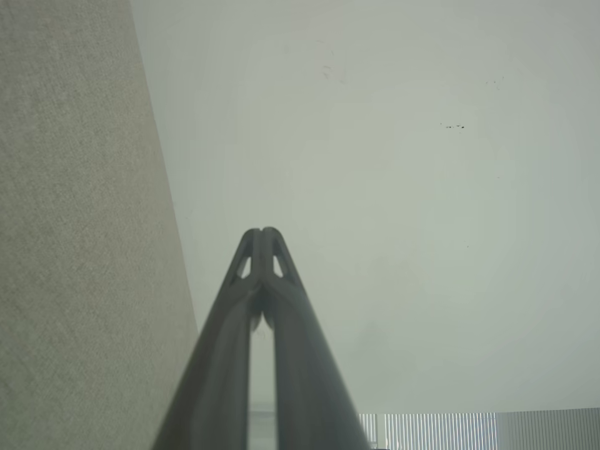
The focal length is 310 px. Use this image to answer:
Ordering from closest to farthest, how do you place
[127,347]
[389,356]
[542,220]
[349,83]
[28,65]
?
1. [28,65]
2. [127,347]
3. [349,83]
4. [542,220]
5. [389,356]

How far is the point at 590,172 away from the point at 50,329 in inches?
36.89

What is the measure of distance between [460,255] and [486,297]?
196mm

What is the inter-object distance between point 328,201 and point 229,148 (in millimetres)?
238

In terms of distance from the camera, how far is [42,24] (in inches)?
6.39

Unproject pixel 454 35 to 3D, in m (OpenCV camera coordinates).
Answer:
(0.251, -0.310, 0.505)

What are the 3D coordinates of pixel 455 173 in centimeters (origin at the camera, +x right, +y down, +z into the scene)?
(31.8, -10.7, 65.6)

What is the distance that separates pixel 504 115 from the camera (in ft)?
1.94

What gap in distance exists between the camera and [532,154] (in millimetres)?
644

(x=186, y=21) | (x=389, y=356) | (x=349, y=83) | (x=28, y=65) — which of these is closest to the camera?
(x=28, y=65)

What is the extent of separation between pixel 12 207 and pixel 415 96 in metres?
0.59

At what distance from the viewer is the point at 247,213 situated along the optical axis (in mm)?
675

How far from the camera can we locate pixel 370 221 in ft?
2.34

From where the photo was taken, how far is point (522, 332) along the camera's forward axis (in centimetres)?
92.8

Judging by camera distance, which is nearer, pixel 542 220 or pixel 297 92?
pixel 297 92

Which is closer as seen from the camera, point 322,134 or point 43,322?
point 43,322

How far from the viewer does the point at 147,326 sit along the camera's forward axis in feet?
1.04

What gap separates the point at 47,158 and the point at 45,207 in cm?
3.0

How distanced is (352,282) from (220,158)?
18.52 inches

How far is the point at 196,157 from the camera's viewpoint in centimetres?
58.7

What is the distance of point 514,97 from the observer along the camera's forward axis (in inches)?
22.51

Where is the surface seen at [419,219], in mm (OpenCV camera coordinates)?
(268, -13, 720)

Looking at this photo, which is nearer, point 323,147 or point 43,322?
point 43,322
